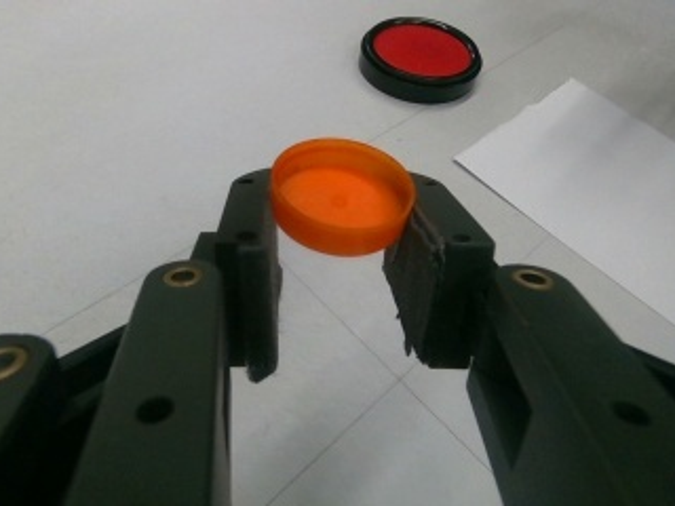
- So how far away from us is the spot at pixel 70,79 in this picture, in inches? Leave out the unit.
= 9.2
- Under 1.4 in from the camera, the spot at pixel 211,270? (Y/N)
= N
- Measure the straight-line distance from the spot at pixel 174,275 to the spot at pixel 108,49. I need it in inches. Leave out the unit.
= 9.4
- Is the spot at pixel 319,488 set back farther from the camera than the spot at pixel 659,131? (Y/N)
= N
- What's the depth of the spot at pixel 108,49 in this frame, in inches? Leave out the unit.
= 9.9
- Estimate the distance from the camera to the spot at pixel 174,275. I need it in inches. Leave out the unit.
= 2.9
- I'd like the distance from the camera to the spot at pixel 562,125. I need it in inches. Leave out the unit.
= 10.1
